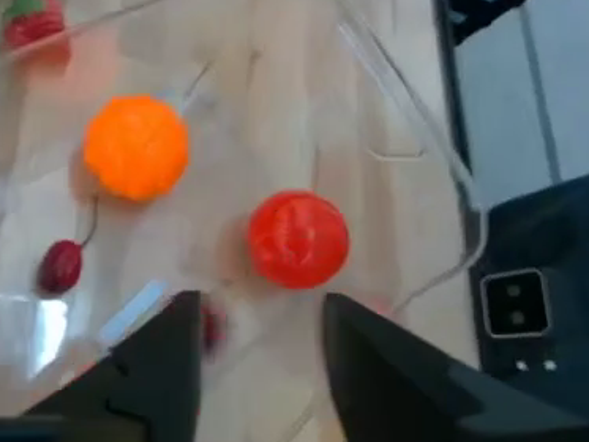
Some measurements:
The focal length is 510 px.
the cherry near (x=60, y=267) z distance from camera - 21.5 cm
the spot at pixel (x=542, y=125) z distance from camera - 227.9 cm
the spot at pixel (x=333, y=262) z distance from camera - 27.4 cm
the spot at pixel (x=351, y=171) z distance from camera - 36.2 cm
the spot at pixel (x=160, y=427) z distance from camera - 6.2 cm
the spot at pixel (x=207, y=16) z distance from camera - 32.6 cm
